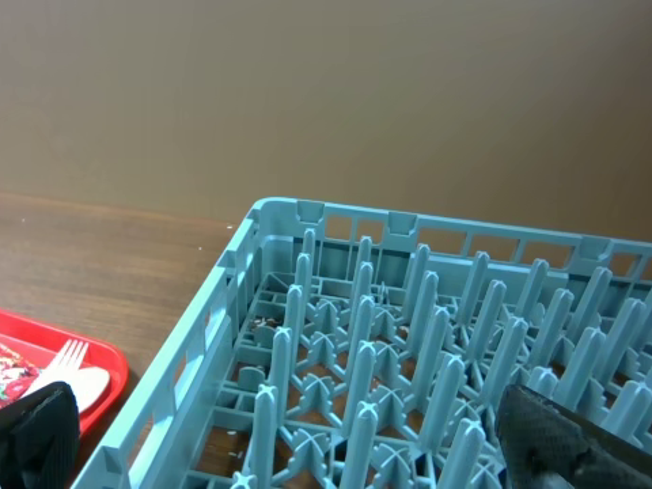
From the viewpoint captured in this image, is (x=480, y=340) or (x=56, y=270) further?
(x=56, y=270)

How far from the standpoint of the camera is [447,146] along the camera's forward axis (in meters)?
0.572

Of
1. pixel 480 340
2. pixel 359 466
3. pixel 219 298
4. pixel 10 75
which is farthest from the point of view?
pixel 10 75

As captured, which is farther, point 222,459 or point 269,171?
point 269,171

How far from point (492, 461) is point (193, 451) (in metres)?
0.201

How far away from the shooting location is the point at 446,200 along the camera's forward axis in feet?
1.973

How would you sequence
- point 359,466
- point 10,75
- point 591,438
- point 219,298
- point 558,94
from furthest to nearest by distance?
1. point 10,75
2. point 558,94
3. point 219,298
4. point 359,466
5. point 591,438

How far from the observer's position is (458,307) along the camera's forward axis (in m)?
0.452

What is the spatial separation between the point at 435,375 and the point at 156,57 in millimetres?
505

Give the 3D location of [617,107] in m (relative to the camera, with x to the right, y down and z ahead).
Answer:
(0.336, -0.159, 0.537)

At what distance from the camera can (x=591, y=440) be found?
72 millimetres

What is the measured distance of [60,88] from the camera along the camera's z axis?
58.3 cm

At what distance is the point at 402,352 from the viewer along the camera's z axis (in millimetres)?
399

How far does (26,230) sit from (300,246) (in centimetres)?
38.1

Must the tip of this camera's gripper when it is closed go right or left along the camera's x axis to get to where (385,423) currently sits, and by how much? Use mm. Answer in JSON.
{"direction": "right", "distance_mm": 52}

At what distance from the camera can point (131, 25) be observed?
54.1cm

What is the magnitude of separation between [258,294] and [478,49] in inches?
14.83

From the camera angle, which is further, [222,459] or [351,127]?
[351,127]

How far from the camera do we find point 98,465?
0.558ft

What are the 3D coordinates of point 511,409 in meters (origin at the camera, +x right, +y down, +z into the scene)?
(0.038, 0.034, 0.094)

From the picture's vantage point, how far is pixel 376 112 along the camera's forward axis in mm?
561

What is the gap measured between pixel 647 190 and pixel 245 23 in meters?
0.536

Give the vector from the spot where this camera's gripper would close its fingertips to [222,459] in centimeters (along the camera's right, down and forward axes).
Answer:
(-6.1, 10.9, 19.3)

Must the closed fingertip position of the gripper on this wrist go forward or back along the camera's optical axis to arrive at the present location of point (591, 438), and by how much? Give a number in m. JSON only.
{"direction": "back", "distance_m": 0.022}

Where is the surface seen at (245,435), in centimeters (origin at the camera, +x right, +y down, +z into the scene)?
(-5.8, 13.5, 30.7)

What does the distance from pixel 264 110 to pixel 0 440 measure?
21.55 inches

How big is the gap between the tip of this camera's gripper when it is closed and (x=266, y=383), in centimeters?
25.4
